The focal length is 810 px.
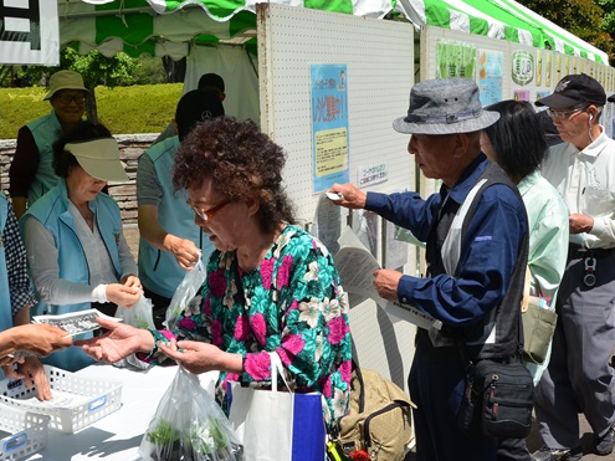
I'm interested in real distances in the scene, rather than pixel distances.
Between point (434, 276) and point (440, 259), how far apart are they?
0.07 meters

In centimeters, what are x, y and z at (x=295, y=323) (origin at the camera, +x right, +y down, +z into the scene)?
(-3, 25, 214)

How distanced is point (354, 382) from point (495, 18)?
19.0 ft

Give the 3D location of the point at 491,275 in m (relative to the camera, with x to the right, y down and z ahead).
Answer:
(0.56, 0.14, 2.52)

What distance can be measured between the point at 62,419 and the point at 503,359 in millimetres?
1443

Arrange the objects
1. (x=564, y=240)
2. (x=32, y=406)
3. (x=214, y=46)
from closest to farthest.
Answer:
(x=32, y=406), (x=564, y=240), (x=214, y=46)

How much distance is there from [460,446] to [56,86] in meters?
3.93

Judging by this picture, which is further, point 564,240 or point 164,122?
point 164,122

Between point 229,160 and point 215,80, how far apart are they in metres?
4.76

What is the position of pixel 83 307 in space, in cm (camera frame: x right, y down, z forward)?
(-95, 33, 340)

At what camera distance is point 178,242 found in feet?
12.2

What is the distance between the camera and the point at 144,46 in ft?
27.5

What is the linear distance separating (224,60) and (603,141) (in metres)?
6.06

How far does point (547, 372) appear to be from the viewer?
180 inches

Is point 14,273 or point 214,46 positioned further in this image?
point 214,46

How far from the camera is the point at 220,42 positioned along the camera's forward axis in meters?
9.64

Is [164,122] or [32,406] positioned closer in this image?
[32,406]

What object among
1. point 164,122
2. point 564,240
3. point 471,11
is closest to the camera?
point 564,240

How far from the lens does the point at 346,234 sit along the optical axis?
353 cm

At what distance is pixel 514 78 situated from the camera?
6358mm

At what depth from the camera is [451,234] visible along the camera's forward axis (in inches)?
106

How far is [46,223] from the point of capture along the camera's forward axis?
3.22 m

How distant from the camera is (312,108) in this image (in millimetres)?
3393
